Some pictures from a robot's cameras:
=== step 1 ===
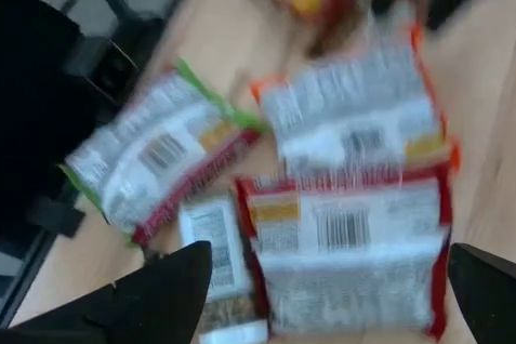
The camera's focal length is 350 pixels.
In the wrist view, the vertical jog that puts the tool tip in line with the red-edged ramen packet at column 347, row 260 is 47 millimeters down.
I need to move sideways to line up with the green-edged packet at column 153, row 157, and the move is 120 millimeters to the left.
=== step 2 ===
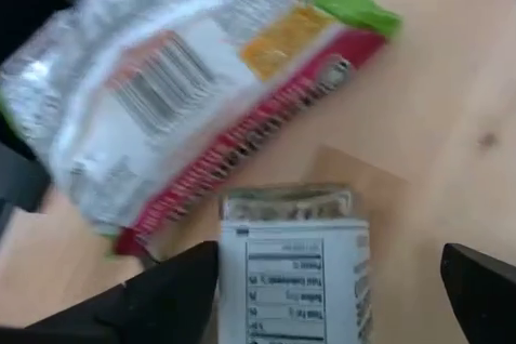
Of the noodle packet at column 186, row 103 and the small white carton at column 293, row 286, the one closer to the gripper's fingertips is the small white carton.
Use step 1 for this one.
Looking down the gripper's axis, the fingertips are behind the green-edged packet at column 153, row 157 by 159 millimeters.
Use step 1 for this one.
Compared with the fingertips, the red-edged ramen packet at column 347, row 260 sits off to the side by 17 millimeters to the right.
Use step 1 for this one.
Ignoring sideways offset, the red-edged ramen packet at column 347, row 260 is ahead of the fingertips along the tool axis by 76 millimeters.
